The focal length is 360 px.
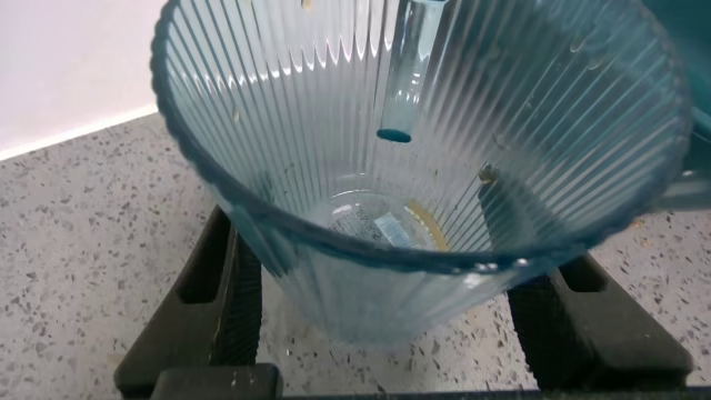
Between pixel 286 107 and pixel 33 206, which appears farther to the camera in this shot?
pixel 33 206

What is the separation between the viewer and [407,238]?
153 millimetres

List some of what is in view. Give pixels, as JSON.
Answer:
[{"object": "cup", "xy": [422, 177]}]

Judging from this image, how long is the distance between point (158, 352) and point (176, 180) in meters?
0.142

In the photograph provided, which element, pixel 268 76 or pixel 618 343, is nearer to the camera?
pixel 618 343

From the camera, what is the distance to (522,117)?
0.351 ft

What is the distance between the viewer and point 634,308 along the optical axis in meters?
0.073

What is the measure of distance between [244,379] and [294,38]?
9.3 cm

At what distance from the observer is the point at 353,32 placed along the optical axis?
0.385ft

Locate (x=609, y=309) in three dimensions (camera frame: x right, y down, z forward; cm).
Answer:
(5.4, 2.3, 7.3)

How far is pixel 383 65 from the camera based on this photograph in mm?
126

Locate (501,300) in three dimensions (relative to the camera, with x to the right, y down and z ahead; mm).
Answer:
(72, 48, 167)

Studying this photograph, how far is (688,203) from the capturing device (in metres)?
0.170

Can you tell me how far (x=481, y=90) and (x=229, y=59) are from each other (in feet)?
0.255

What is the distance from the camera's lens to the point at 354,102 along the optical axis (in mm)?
134

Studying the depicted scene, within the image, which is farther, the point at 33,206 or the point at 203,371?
the point at 33,206

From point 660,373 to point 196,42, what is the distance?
113mm

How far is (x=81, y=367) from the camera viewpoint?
0.476 feet
